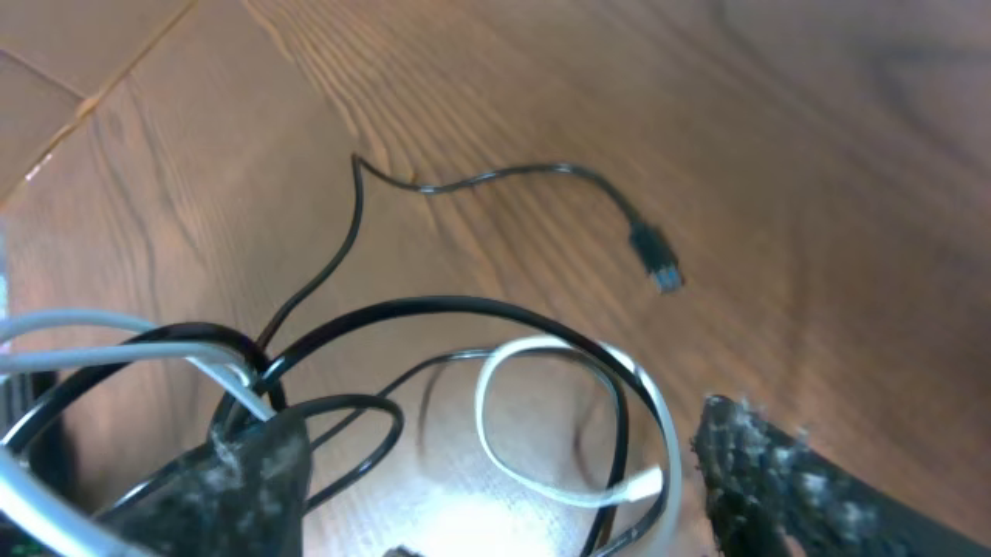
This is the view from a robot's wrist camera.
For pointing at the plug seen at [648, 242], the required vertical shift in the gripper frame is down.
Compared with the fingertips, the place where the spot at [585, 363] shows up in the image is higher.
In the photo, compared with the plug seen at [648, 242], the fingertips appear lower.
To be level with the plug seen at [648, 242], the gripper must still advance 0.201 meters.
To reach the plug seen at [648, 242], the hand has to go right.
